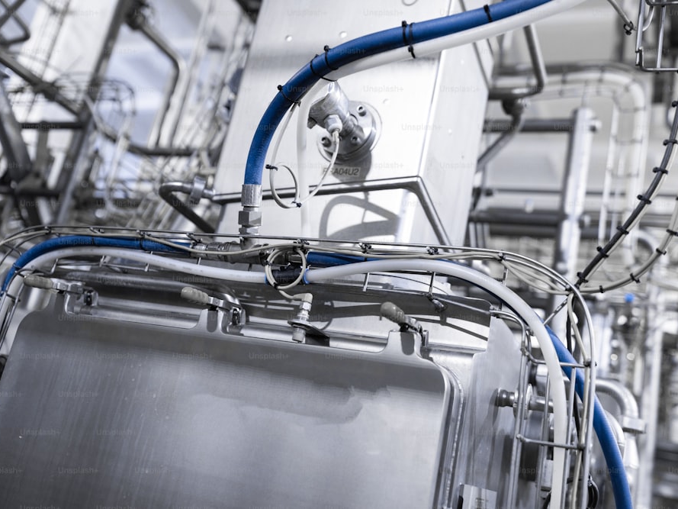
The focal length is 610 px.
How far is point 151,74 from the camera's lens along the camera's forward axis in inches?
280

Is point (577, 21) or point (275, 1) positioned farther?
point (577, 21)

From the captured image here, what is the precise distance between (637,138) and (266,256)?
2.35 metres

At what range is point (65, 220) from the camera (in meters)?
3.41

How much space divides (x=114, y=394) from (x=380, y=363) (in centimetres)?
52

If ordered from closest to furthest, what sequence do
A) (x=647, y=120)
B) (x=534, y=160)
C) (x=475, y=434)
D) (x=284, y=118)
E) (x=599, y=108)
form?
(x=475, y=434) < (x=284, y=118) < (x=647, y=120) < (x=599, y=108) < (x=534, y=160)

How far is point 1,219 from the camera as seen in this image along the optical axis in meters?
3.66

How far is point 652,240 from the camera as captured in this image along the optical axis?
3.62m

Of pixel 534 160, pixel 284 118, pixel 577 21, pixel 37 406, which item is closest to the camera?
pixel 37 406

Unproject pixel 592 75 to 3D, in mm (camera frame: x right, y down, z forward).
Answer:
(1196, -844, 2872)

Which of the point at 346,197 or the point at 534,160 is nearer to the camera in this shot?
the point at 346,197

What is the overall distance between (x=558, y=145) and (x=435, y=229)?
208 inches

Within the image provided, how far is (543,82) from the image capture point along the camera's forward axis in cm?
199

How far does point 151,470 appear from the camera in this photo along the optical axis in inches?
41.3

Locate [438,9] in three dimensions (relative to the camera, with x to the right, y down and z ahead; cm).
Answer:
(23, -56, 140)

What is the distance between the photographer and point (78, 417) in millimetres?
1147

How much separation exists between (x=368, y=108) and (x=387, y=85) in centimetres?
8

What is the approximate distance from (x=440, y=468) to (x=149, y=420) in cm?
52

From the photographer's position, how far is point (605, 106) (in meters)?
4.98

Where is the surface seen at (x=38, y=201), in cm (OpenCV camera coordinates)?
(-170, -30, 349)

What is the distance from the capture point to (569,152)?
2.67 meters

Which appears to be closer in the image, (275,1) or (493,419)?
(493,419)

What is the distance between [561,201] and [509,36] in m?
0.75
